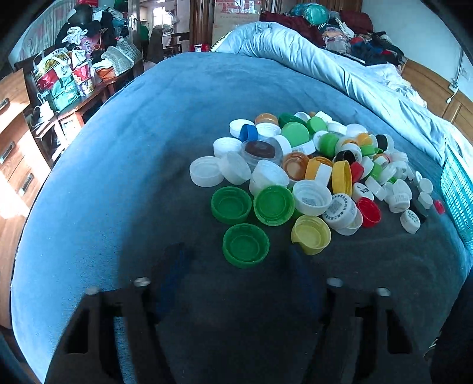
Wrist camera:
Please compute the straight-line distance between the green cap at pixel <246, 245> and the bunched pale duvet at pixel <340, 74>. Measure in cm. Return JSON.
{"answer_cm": 76.7}

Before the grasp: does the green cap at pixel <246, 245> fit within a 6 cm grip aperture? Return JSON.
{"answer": true}

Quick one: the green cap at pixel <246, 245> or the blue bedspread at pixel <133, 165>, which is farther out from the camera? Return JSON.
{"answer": "blue bedspread"}

